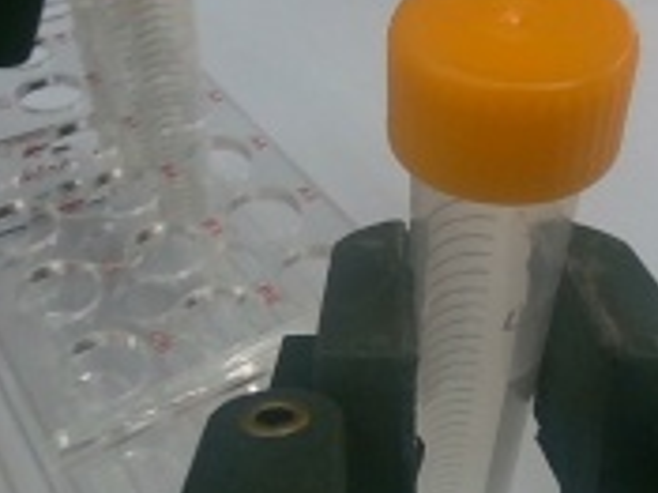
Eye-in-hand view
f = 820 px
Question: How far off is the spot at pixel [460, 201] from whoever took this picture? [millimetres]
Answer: 67 millimetres

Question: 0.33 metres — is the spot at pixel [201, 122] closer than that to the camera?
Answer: yes

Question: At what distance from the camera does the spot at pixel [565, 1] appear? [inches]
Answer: 2.4 inches

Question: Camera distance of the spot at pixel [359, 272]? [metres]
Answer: 0.089 metres

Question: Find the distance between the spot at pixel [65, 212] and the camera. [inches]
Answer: 7.6 inches

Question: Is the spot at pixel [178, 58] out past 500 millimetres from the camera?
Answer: no

